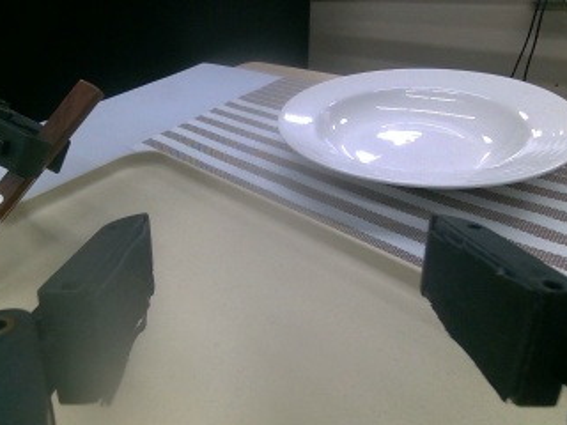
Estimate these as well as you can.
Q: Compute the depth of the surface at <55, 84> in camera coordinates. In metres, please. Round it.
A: 0.71 metres
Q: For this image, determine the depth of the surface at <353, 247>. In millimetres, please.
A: 218 millimetres
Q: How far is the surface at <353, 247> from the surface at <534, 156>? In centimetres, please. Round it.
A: 13 centimetres
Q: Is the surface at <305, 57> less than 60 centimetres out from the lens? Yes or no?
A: No
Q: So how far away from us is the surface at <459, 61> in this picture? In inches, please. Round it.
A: 54 inches
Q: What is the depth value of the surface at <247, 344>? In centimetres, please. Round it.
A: 18 centimetres
